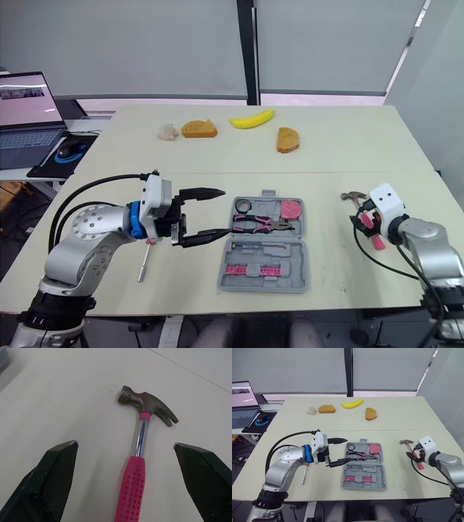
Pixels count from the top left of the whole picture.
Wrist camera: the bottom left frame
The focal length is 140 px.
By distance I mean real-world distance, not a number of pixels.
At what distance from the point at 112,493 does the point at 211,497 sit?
3.54 inches

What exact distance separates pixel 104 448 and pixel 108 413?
4.2cm

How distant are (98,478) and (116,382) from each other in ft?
0.393

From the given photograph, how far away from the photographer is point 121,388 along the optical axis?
0.180 m

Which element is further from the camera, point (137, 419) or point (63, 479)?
point (137, 419)

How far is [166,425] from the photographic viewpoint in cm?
17.5

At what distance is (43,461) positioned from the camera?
0.065m

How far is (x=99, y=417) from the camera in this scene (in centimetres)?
16.0

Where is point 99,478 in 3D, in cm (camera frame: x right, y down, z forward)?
(-1.7, 4.1, 13.8)

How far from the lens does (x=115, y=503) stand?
134 mm

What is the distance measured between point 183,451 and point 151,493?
6.8cm

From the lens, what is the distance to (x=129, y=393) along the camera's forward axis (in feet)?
0.550

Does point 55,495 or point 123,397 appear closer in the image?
point 55,495

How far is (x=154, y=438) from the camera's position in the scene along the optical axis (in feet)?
0.542

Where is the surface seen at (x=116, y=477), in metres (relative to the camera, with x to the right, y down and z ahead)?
(0.000, 0.041, 0.141)

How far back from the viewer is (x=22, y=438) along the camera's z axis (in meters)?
0.133

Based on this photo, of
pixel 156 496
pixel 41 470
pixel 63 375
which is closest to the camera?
pixel 41 470
